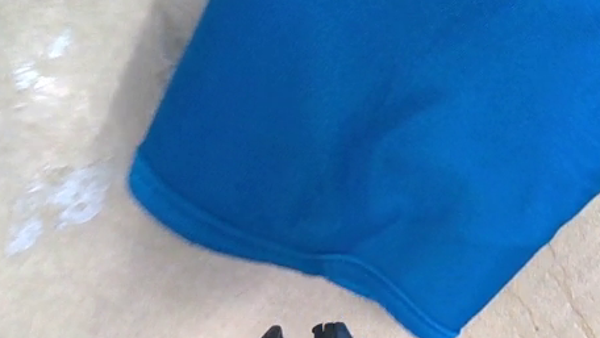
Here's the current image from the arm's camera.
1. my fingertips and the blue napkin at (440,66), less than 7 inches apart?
yes
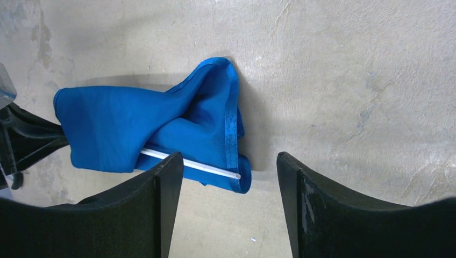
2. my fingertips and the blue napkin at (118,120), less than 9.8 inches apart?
yes
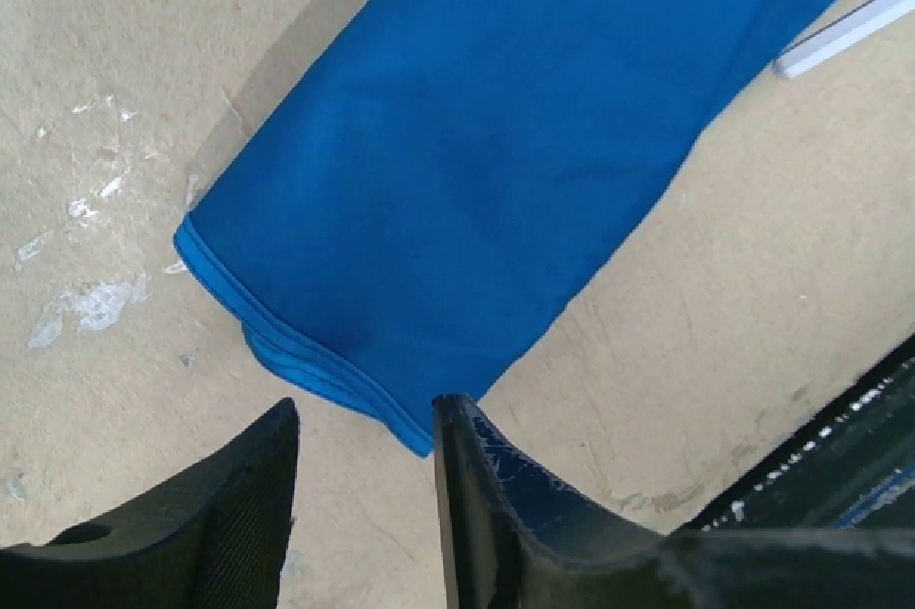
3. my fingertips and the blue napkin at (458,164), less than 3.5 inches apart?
yes
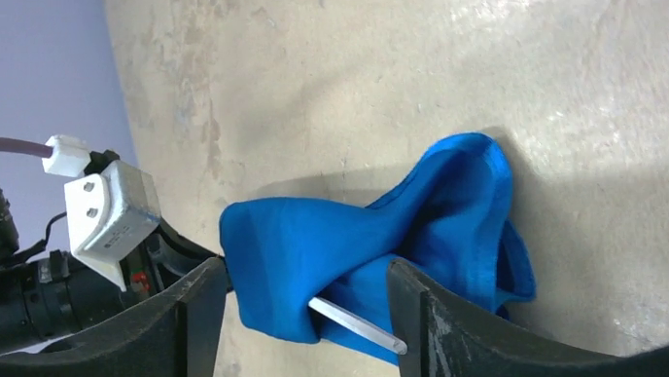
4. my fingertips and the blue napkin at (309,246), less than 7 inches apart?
yes
